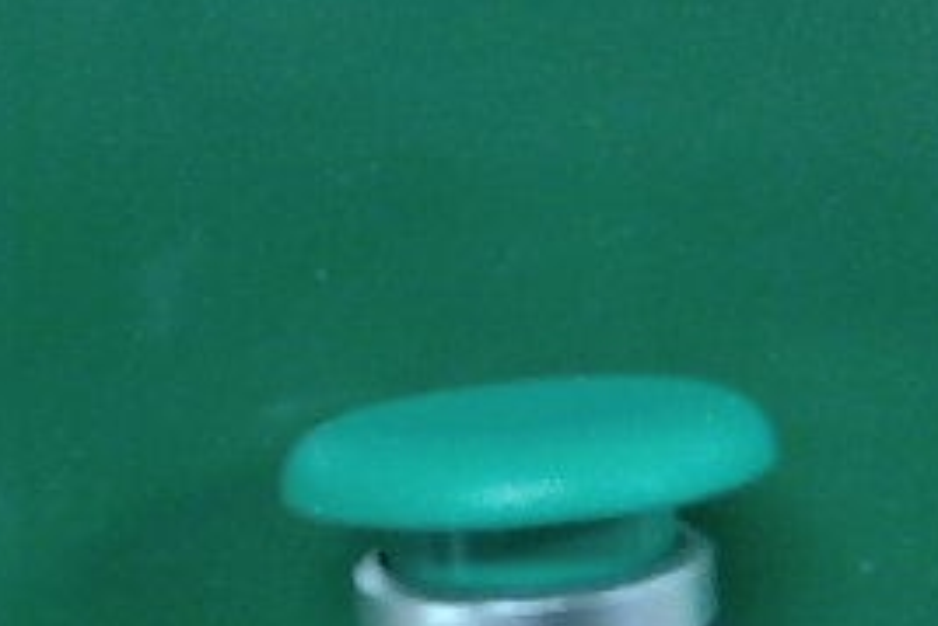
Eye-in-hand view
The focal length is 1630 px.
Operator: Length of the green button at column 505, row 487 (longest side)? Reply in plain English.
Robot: The true length of the green button at column 505, row 487, not its pixel size, is 1.6 inches.
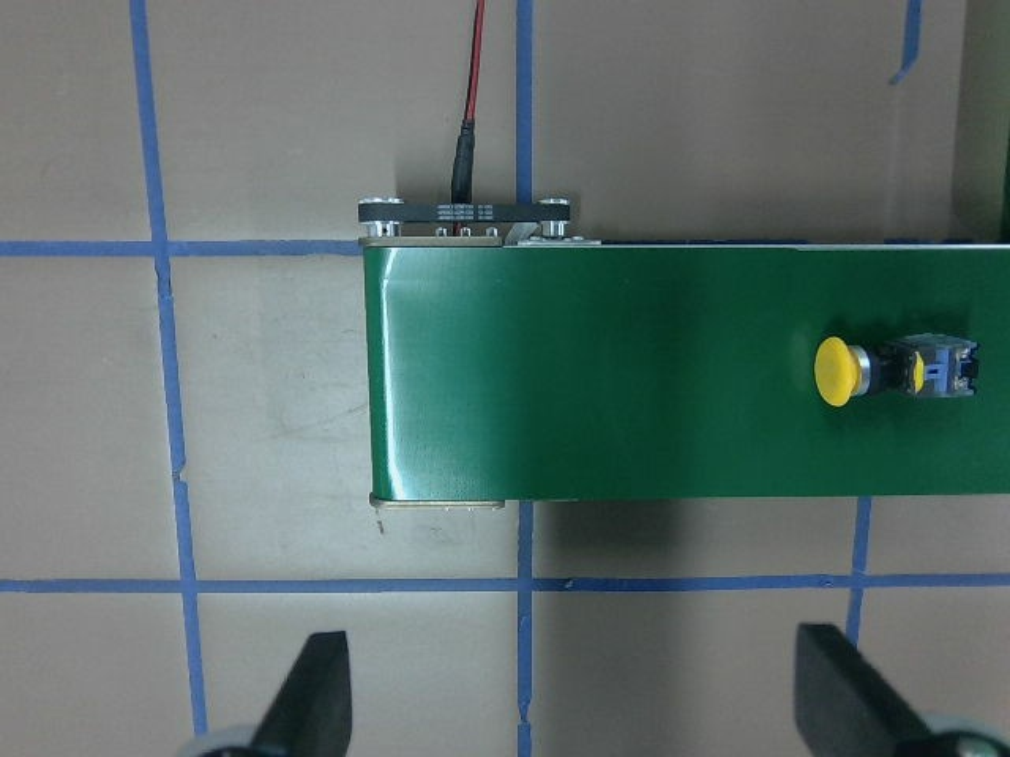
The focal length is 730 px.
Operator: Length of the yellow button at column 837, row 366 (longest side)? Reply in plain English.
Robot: The true length of the yellow button at column 837, row 366, not its pixel size, is 1.5 inches.
